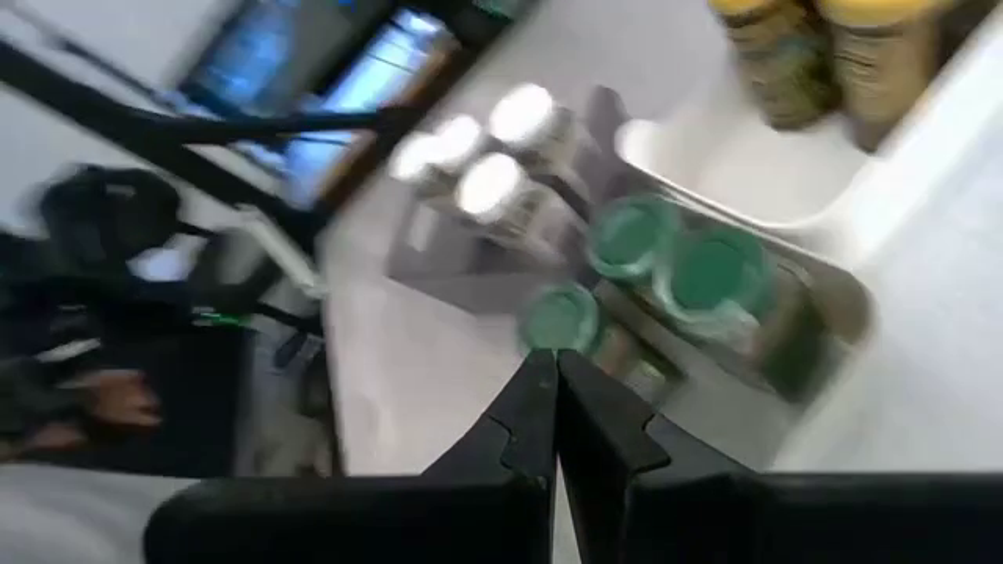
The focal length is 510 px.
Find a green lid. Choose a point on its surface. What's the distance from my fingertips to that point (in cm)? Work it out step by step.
Where the fingertips would meet: pixel (559, 371), depth ≈ 10.9 cm
Green lid: pixel (632, 232), depth ≈ 23.4 cm
Ahead = object depth − fingertip depth = 23.4 − 10.9 = 12.5 cm
Right of the fingertips ≈ 4.6 cm
Down from the fingertips ≈ -4.2 cm
Straight-line distance = √(ahead² + right² + down²) = √(12.5² + 4.6² + (-4.2)²) = 14.0 cm
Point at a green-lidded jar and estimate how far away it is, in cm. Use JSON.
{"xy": [566, 321], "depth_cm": 24.0}
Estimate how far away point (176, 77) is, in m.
2.589
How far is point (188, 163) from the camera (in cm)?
61.9
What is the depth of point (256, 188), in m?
0.670
